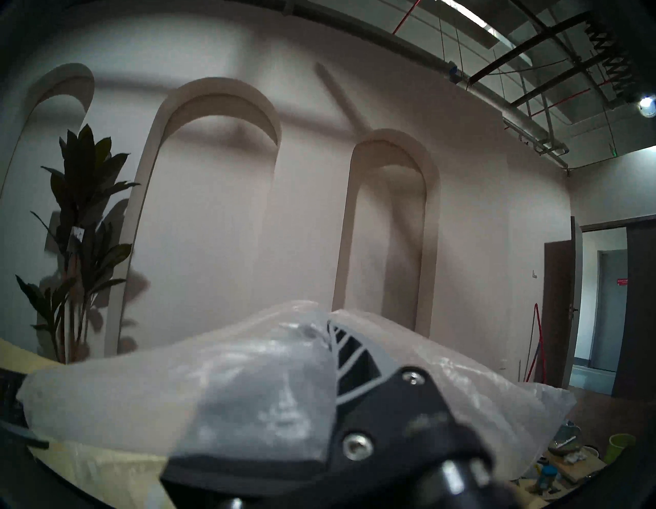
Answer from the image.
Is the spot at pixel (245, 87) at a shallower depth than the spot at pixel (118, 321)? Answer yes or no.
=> No.
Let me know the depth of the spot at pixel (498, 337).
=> About 2.0 m.
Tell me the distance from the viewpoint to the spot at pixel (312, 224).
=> About 1.6 m.
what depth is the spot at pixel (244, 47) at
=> About 1.5 m.
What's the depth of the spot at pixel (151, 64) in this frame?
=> About 1.3 m.
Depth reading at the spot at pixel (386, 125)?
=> About 1.8 m.
